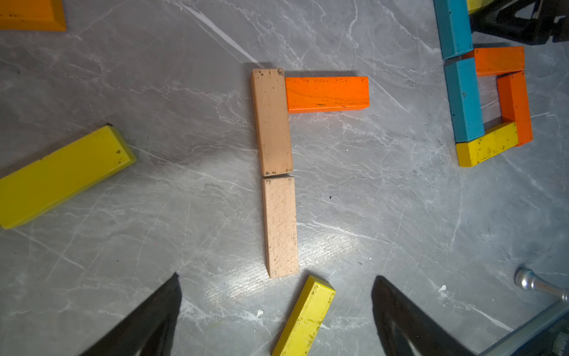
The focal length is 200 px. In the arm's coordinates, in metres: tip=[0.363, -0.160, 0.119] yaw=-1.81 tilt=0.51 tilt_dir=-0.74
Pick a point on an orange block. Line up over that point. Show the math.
Orange block: pixel (326, 93)
Going straight down, the gripper lands at: (251, 227)
Gap right in the image ≈ 0.070 m
Gap up in the image ≈ 0.121 m
Image right, in the arm's axes = (cos(yaw), sin(yaw)) = (cos(-1.81), sin(-1.81)) = (-0.237, -0.972)
Image up, in the arm's axes = (-sin(yaw), cos(yaw)) = (0.972, -0.237)
Move = gap right × image right + gap up × image up = 0.070 × (-0.237, -0.972) + 0.121 × (0.972, -0.237) = (0.101, -0.097) m
Goal = tip + move = (0.363, -0.160) + (0.101, -0.097) = (0.464, -0.257) m
Length of the move = √(0.101² + (-0.097)²) = 0.140 m
Lined up to begin with (within 0.02 m)? 0.140 ≥ 0.02, so no
